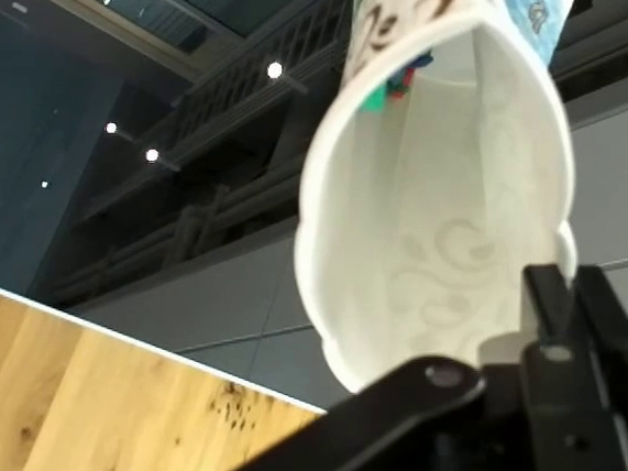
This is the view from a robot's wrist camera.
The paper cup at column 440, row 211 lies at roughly 0.193 m from the camera.
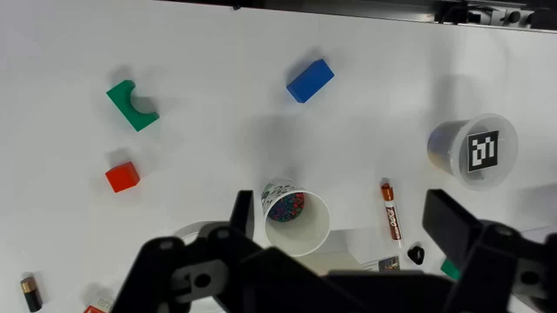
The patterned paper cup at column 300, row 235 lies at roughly 0.447 m from the camera.
